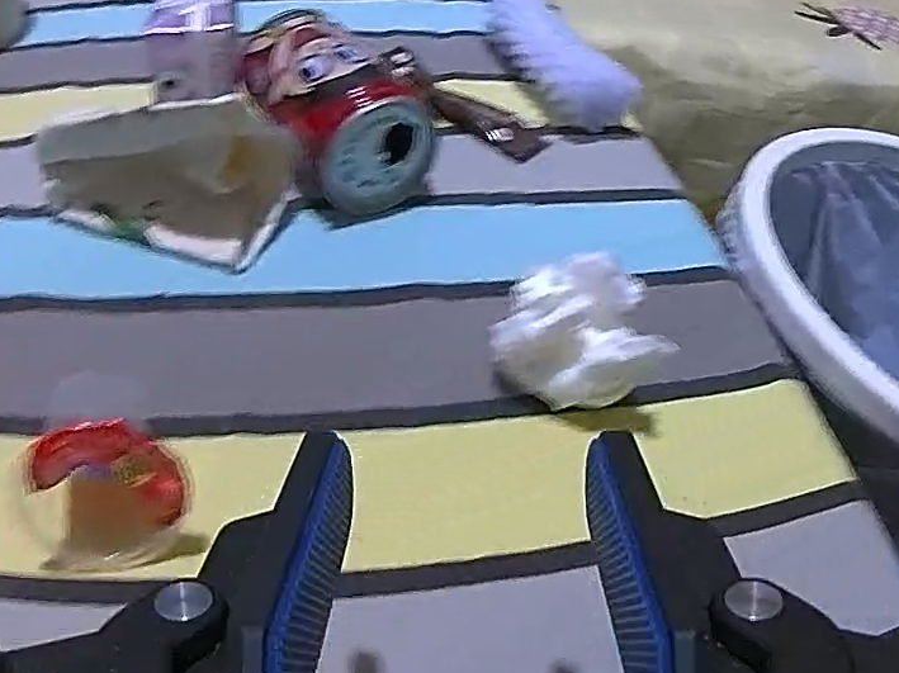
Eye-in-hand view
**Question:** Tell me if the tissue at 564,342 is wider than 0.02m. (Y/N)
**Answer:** Y

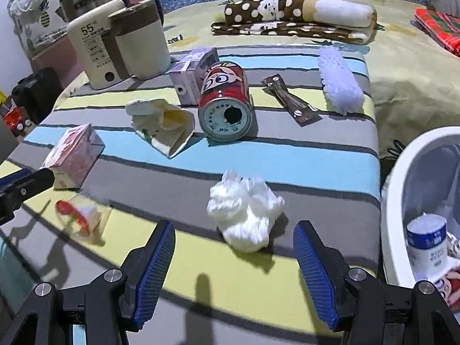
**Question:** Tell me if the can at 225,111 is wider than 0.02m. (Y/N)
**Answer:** Y

